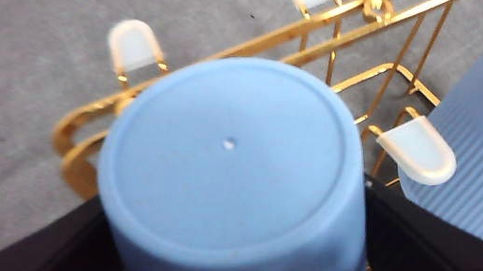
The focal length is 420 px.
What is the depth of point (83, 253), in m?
0.094
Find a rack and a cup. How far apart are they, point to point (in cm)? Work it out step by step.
Rack: pixel (249, 45), depth: about 14.8 cm
Cup: pixel (229, 156), depth: about 8.8 cm
Offset in the image plane: about 3.1 cm
Depth offset = 14.8 - 8.8 = 6.0 cm
Distance = sqrt(offset in the image plane^2 + depth offset^2) = sqrt(3.1^2 + 6.0^2) = 6.8 cm
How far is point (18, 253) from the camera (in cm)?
8.4
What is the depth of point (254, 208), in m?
0.080
